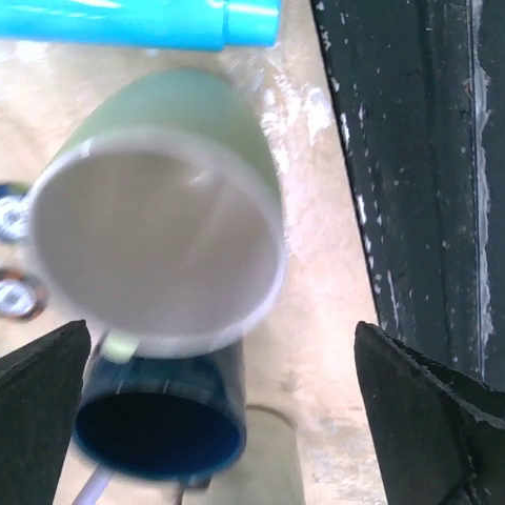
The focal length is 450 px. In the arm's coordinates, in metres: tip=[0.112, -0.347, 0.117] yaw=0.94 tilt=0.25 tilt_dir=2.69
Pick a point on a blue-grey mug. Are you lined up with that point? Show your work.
Blue-grey mug: pixel (159, 423)
Where the gripper would land: (221, 330)
Gap right in the image: about -0.044 m
Gap up in the image: about -0.128 m
Image right, in the arm's axes = (cos(yaw), sin(yaw)) = (cos(0.94), sin(0.94)) = (0.590, 0.808)
Image up, in the arm's axes = (-sin(yaw), cos(yaw)) = (-0.808, 0.590)
Move = gap right * image right + gap up * image up = -0.044 * (0.590, 0.808) + (-0.128) * (-0.808, 0.590) = (0.077, -0.111) m
New position = tip + move = (0.112, -0.347) + (0.077, -0.111) = (0.189, -0.458) m
Distance to move = sqrt(0.077^2 + (-0.111)^2) = 0.135 m
Lined up (within 0.02 m)? 0.135 >= 0.02, so no
